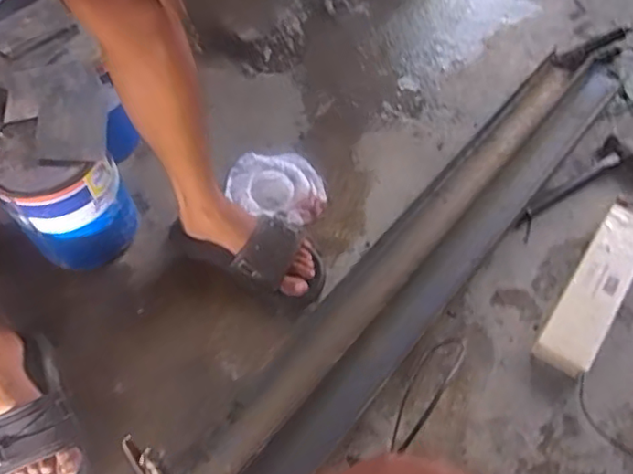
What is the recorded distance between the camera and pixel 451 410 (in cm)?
83.6

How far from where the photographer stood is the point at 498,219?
0.991 metres

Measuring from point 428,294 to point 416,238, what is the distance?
0.345 ft

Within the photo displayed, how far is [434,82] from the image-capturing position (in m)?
1.192

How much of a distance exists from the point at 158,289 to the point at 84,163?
23.6 centimetres

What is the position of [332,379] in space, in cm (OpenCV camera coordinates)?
(2.4, 21.0, 87.0)

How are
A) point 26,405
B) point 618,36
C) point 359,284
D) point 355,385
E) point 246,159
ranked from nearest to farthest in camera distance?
point 26,405 → point 355,385 → point 359,284 → point 246,159 → point 618,36

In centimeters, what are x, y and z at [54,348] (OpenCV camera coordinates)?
(-38.8, 16.7, 89.9)

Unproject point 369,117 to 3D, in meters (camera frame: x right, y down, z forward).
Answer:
(0.103, -0.229, 1.154)

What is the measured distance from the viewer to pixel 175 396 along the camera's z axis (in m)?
0.851

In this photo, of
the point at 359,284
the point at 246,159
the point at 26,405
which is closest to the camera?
the point at 26,405

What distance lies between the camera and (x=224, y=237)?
3.010 ft

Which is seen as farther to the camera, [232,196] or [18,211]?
[232,196]

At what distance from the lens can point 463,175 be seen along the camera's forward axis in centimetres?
104.4

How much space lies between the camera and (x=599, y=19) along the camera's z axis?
1267 mm

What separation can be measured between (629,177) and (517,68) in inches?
12.50

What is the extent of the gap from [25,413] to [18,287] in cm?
28.4

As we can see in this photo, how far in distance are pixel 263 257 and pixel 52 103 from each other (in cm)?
37.5

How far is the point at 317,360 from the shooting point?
34.67 inches

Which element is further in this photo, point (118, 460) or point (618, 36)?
point (618, 36)

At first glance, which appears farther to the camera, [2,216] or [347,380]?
[2,216]

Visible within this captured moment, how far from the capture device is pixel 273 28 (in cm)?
129.1

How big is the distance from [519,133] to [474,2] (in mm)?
398
